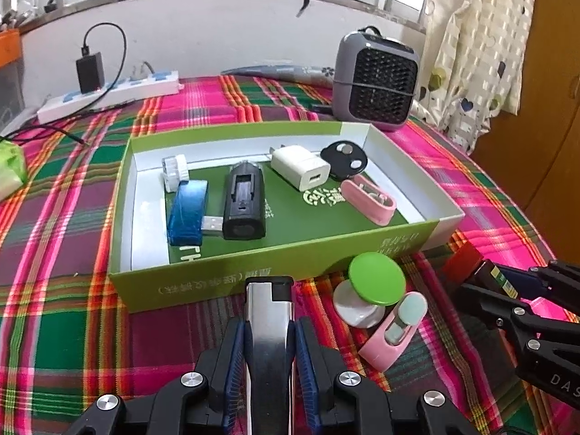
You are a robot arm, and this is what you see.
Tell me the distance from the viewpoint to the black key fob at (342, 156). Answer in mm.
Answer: 237mm
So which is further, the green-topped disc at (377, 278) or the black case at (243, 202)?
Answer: The black case
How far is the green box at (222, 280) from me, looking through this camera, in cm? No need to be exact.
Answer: 14cm
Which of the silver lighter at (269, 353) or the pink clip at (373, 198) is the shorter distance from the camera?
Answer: The silver lighter
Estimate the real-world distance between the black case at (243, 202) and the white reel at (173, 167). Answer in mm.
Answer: 63mm
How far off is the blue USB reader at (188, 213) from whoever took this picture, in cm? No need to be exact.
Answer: 17cm
